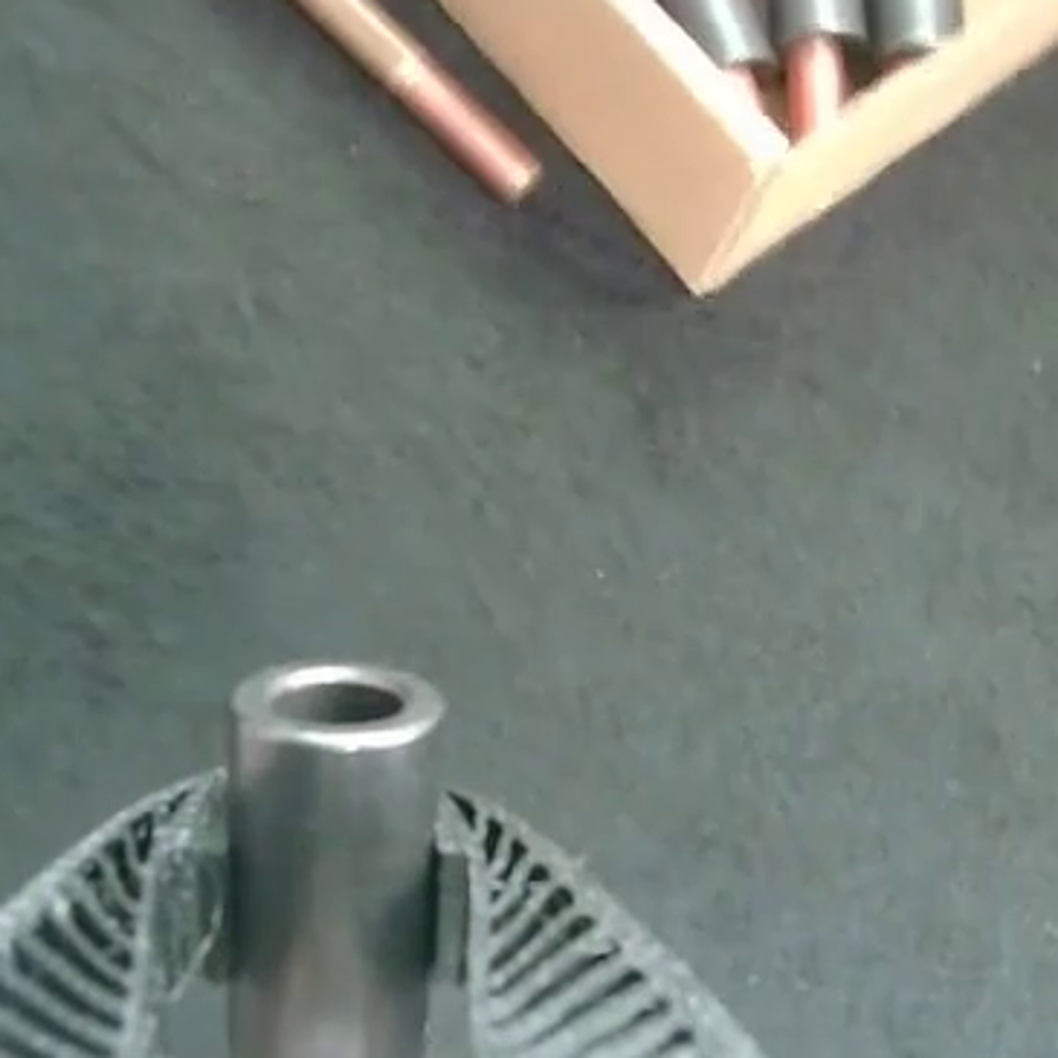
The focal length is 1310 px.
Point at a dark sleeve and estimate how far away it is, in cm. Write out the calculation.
Location: (331, 931)
Endpoints: (226, 879), (437, 891)
Apparent size = sqrt((437 - 226)**2 + (891 - 879)**2) = 211 px
True size ~ 2.0 cm
Distance = focal length * true size / apparent size = 1310 * 2.0 / 211 = 12.4 cm
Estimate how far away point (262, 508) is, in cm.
23.0
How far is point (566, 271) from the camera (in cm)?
24.8
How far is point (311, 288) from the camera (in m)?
0.24
